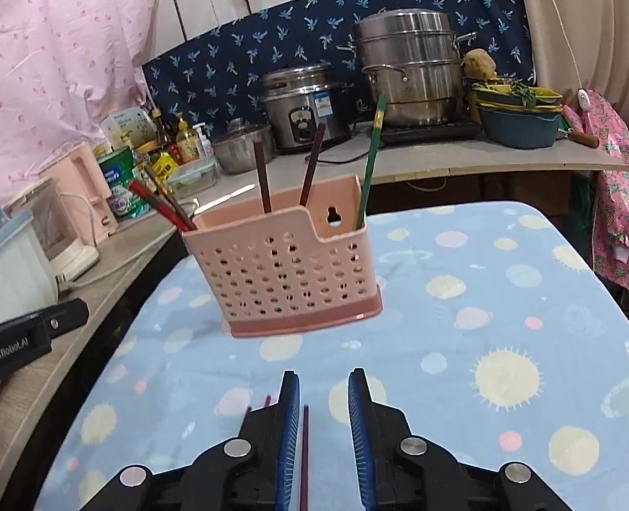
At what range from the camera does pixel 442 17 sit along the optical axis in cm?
67.3

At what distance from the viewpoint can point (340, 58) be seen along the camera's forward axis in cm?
106.2

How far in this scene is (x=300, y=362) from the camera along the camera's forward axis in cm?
34.0

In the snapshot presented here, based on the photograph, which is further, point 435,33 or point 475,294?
point 435,33

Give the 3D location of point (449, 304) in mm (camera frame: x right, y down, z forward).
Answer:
(150, 52, 357)

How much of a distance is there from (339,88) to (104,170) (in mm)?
710

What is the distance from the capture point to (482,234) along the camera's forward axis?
46.3 cm

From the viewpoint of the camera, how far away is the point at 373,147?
13.20 inches

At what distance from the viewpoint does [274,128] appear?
0.983m

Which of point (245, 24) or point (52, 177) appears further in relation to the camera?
point (245, 24)

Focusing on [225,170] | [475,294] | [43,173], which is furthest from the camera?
[225,170]

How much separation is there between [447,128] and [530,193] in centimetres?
27.4

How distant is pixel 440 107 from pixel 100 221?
903 mm

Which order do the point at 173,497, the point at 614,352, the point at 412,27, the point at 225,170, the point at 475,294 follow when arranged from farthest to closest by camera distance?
the point at 225,170
the point at 412,27
the point at 475,294
the point at 614,352
the point at 173,497

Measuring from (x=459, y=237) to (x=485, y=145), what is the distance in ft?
1.475

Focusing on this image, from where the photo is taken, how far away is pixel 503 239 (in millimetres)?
438

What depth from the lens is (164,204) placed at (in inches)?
12.84

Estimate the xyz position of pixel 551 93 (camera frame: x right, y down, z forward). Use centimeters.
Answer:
(60.9, -45.0, 66.3)

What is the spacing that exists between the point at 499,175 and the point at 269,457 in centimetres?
85.3

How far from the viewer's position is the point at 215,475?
6.1 cm

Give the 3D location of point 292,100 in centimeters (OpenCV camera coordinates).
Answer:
(-6.2, -44.4, 90.7)

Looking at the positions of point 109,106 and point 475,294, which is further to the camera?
point 109,106

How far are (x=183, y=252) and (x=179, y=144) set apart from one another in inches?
20.43
